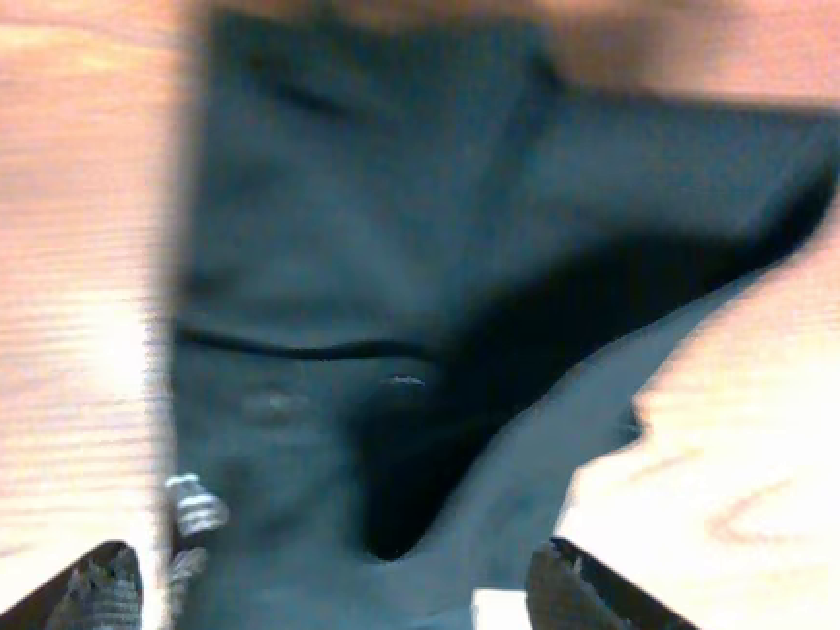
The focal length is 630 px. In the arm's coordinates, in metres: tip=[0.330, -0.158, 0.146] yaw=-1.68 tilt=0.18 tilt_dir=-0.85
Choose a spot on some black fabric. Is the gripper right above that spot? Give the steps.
Black fabric: pixel (476, 225)
Going straight down, the gripper lands at: (285, 308)
Error right in the picture ~ 0.072 m
Error up in the picture ~ 0.031 m
Picture right, in the arm's axes = (cos(yaw), sin(yaw)) = (cos(-1.68), sin(-1.68)) = (-0.109, -0.994)
Picture up, in the arm's axes = (-sin(yaw), cos(yaw)) = (0.994, -0.109)
Move = error right * picture right + error up * picture up = 0.072 * (-0.109, -0.994) + 0.031 * (0.994, -0.109) = (0.023, -0.075) m
Target = tip + move = (0.330, -0.158) + (0.023, -0.075) = (0.353, -0.233) m
Distance to move = sqrt(0.023**2 + (-0.075)**2) = 0.078 m
Lined up (within 0.02 m)? 0.078 >= 0.02, so no
